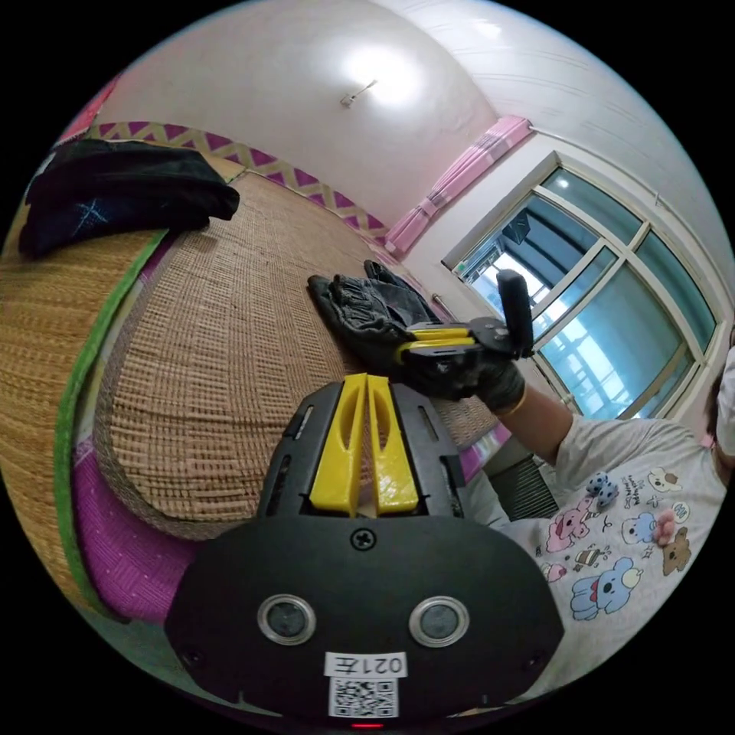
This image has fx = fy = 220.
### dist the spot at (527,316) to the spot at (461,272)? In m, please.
Approx. 1.58m

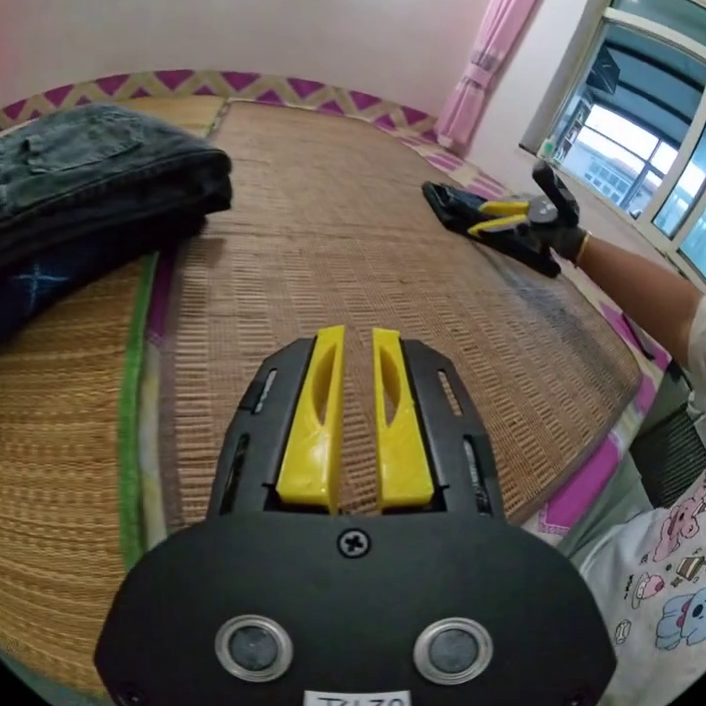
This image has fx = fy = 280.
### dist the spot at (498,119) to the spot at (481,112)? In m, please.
Approx. 0.14m

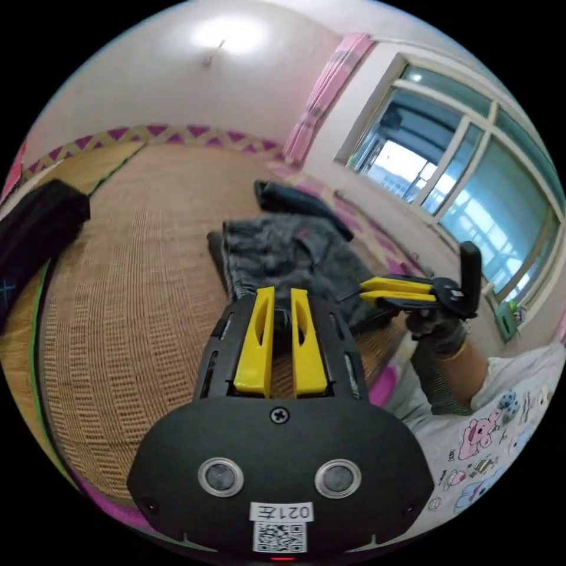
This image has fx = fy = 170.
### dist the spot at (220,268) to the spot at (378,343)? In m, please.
Approx. 0.29m

